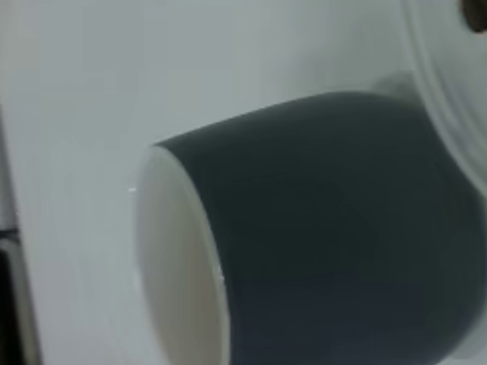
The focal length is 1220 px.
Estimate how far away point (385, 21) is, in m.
0.407
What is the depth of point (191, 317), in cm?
37.1
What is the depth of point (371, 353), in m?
0.355
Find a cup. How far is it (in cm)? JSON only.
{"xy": [311, 233], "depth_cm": 33.7}
